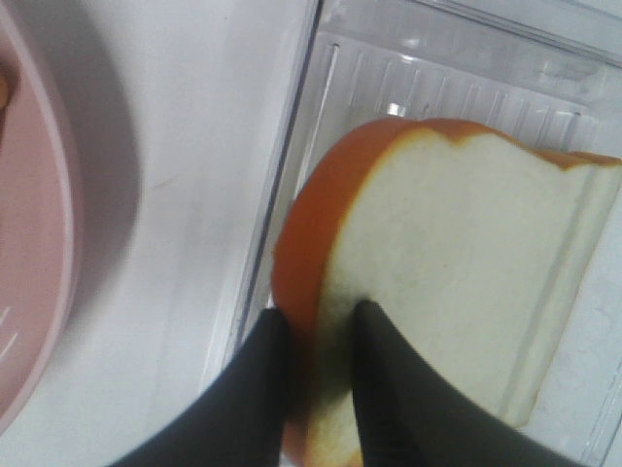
(1) What's the distance to the spot at pixel (x=6, y=72) from the camera position?
1. 142 mm
2. 220 mm
Solution: 1
(2) So how far away from us is the spot at pixel (x=602, y=131) in this picture?
1. 194 mm
2. 403 mm
Solution: 1
(3) The spot at pixel (x=398, y=149) or the spot at pixel (x=307, y=129): which one is nearer the camera?
1. the spot at pixel (x=398, y=149)
2. the spot at pixel (x=307, y=129)
Solution: 1
(4) which one is more distant the spot at pixel (x=581, y=372) or the spot at pixel (x=459, y=62)
1. the spot at pixel (x=581, y=372)
2. the spot at pixel (x=459, y=62)
Solution: 1
(5) In this picture, how far from the camera is the spot at pixel (x=227, y=192)?
1. 173 mm
2. 327 mm
Solution: 1
